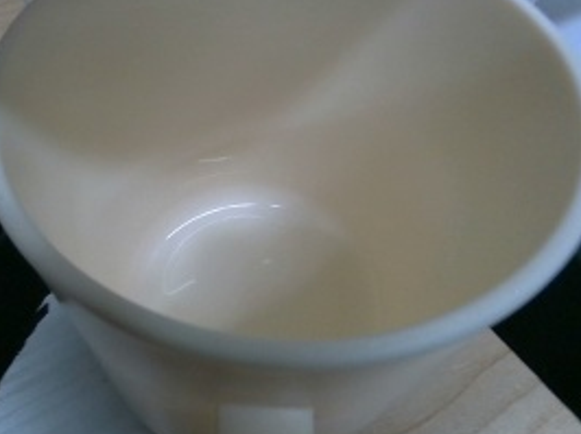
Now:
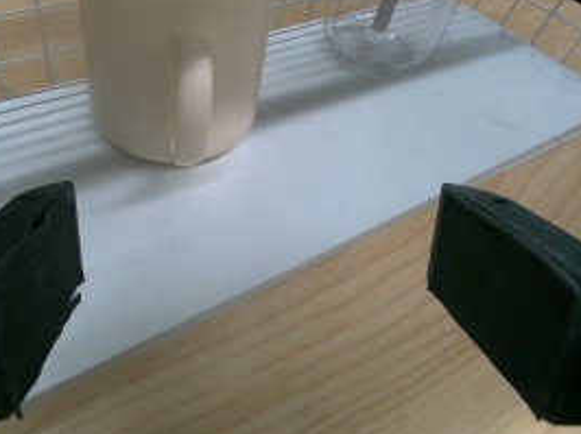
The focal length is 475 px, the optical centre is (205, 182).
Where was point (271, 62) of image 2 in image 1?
hidden
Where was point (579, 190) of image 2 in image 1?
out of view
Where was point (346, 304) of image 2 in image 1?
[418, 423]
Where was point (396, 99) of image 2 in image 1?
hidden
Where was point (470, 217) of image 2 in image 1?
on the gripper
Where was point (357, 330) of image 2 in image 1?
out of view
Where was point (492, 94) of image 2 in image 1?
out of view
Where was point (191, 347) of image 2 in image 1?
out of view
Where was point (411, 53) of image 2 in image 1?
hidden
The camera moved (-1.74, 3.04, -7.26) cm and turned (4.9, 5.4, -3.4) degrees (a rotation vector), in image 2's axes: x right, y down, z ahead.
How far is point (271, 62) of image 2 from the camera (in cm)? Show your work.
Same point in image 1: hidden, so can't triangulate
Depth by eye ≈ 28.4 cm
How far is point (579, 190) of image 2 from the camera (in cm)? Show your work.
Same point in image 1: out of view, so can't triangulate
Depth by eye ≈ 26.6 cm
